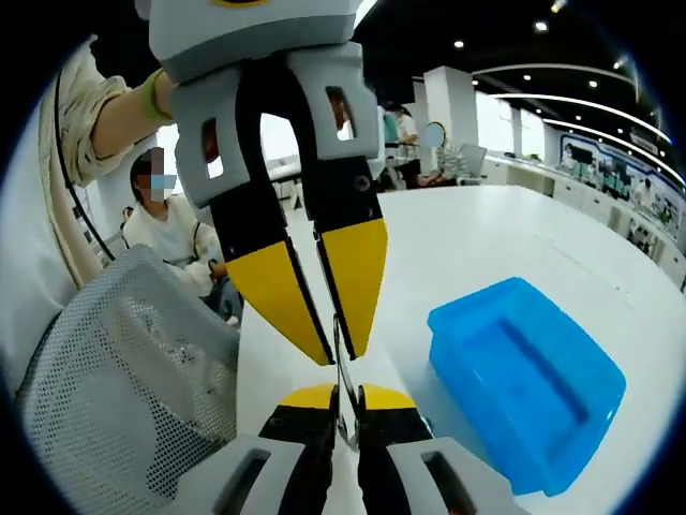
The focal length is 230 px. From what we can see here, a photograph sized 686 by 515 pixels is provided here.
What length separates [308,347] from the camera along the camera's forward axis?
74mm

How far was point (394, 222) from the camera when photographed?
1.520 ft

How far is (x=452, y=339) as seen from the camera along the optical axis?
0.446ft

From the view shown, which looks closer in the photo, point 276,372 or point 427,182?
point 276,372

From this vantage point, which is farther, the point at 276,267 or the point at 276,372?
the point at 276,372

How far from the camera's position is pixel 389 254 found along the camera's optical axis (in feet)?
1.146

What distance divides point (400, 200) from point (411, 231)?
0.772ft

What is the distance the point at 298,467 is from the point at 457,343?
0.409 ft

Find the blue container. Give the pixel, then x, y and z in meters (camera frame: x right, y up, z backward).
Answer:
(524,376), at (0.158, -0.088, -0.138)

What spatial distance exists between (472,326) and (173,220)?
41.10 inches

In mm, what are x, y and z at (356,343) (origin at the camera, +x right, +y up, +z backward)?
(4, -23, -75)

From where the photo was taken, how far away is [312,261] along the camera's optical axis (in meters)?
0.359

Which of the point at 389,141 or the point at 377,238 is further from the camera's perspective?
the point at 389,141

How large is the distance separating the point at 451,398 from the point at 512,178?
3.205 meters

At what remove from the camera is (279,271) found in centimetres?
6.5

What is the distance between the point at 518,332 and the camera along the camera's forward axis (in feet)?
0.578

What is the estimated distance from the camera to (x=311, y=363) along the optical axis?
19.6cm

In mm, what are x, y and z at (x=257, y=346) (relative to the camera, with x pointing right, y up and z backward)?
(-92, -74, -218)
